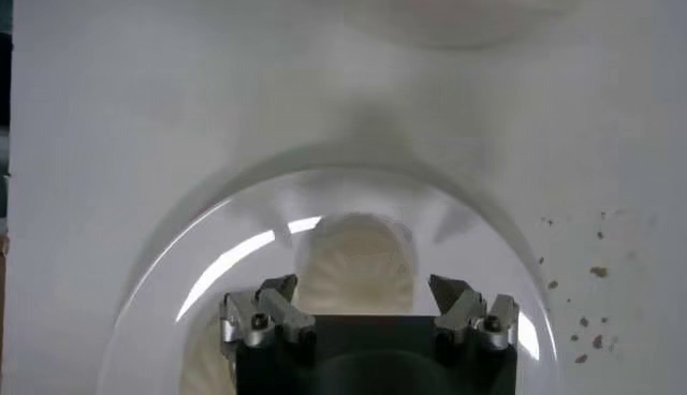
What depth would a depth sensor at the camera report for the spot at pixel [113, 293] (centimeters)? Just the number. 25.2
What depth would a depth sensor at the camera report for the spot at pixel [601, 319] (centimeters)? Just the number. 28.3
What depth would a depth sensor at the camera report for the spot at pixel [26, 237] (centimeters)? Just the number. 24.8
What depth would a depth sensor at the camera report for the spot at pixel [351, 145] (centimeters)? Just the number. 26.8
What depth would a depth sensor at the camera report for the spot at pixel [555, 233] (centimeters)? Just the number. 28.1
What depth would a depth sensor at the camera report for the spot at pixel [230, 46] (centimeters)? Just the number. 26.3
